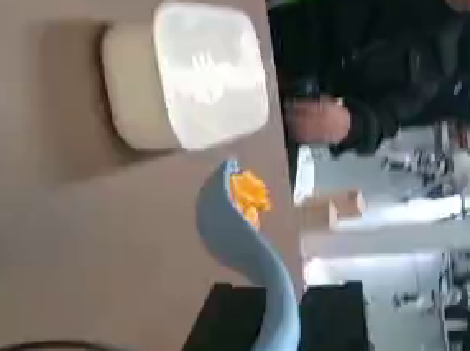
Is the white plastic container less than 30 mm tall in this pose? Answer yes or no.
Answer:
No
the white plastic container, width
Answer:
120 mm
